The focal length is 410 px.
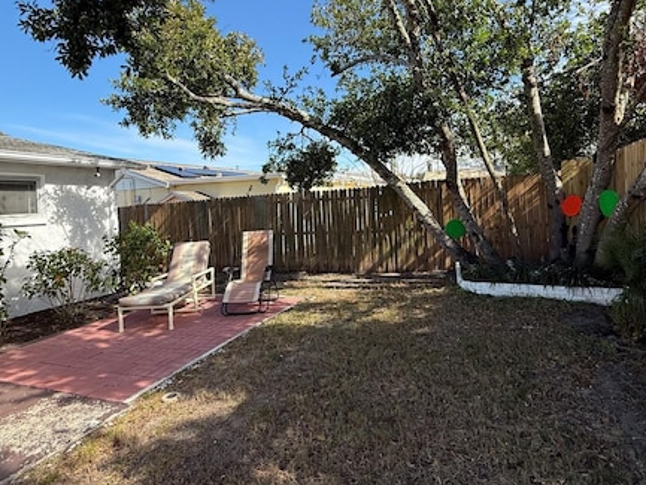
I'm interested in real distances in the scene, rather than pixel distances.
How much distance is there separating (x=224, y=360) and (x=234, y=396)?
3.05ft

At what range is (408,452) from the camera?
274 cm

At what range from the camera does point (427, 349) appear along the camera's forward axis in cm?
444

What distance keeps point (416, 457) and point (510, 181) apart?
6.20 meters

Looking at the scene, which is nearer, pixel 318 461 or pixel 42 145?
pixel 318 461

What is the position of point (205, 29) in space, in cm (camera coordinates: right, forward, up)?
(-195, 657, 357)

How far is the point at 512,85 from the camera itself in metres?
6.63

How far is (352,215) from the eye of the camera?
8840 millimetres

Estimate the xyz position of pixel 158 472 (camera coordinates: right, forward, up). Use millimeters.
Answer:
(-1030, 2816, -1441)

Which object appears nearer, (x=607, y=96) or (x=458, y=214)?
(x=607, y=96)

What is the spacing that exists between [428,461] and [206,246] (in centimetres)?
608

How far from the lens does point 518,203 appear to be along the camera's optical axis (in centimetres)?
744

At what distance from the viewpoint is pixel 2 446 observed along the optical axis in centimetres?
329

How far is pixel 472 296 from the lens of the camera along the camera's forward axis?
21.1 ft

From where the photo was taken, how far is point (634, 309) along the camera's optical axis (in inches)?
163

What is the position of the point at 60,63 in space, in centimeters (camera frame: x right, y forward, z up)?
(-296, 461, 205)

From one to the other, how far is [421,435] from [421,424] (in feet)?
0.42

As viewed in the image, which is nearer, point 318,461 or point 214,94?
point 318,461

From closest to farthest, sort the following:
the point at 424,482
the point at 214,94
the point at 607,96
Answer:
the point at 424,482
the point at 607,96
the point at 214,94

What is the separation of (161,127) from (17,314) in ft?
13.6

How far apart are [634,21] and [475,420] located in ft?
21.0

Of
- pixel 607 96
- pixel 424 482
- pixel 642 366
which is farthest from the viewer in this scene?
pixel 607 96

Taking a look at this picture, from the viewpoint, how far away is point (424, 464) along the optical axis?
2617 millimetres
